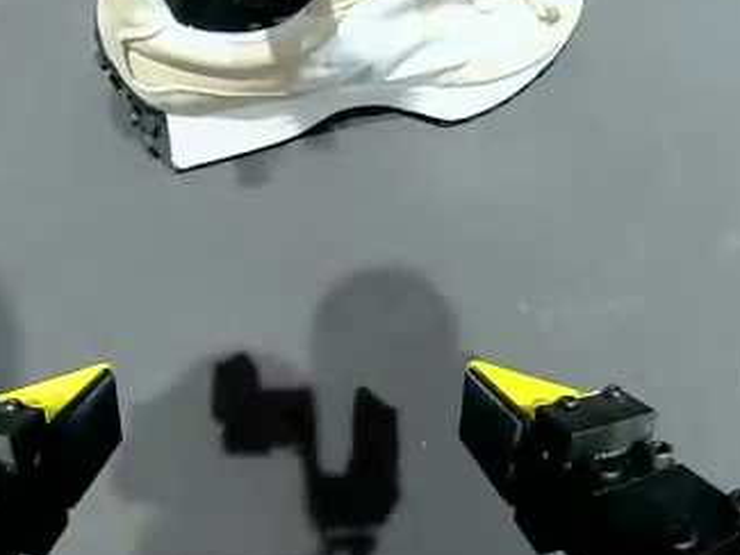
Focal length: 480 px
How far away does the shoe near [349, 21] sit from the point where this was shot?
I'd estimate 17.7 centimetres.
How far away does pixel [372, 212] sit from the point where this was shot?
I'd estimate 25.0 centimetres.
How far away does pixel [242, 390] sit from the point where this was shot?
I'd estimate 22.4 centimetres.
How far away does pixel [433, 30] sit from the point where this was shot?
I'd estimate 20.4 centimetres.
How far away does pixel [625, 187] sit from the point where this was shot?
I'd estimate 27.5 centimetres.
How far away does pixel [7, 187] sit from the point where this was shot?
I'd estimate 22.3 centimetres.
